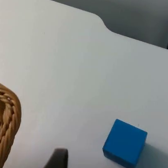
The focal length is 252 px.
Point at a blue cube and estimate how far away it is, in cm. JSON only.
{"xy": [124, 144], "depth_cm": 36.0}
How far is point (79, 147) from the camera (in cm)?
41.9
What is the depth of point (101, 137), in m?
0.42
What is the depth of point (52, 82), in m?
0.48
